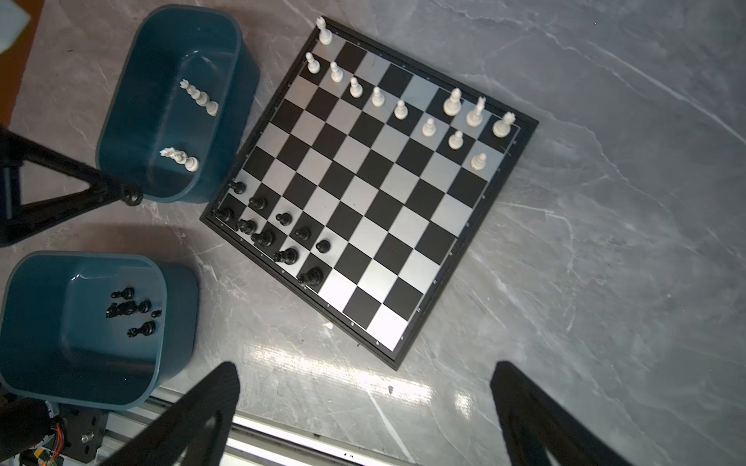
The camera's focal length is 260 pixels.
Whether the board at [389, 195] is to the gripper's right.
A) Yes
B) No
A
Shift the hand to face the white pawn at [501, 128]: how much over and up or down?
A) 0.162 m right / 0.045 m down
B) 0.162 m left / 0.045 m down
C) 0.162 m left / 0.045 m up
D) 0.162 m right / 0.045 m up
D
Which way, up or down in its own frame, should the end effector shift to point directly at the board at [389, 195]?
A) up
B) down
B
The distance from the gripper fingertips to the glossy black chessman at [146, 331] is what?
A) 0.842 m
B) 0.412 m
B
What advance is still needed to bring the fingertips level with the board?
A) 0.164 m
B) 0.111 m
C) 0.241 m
C
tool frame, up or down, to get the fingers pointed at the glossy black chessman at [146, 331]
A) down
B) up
A
